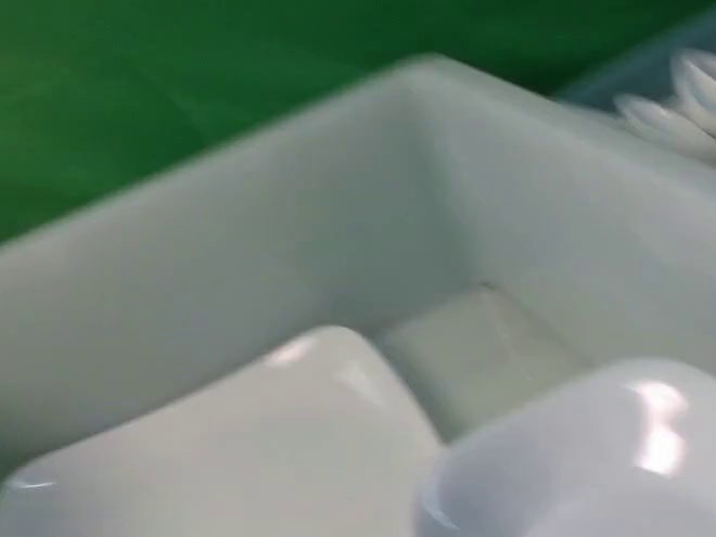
**Question:** How far from the camera would you say the spot at (333, 408) is?
(A) 352 millimetres
(B) 577 millimetres
(C) 947 millimetres
**Answer:** B

**Question:** Depth to the spot at (446, 3), please.
(A) 635 millimetres
(B) 298 millimetres
(C) 2895 millimetres
(D) 1356 millimetres
**Answer:** A

**Question:** the depth at the spot at (403, 69)?
(A) 1282 millimetres
(B) 2658 millimetres
(C) 618 millimetres
**Answer:** C

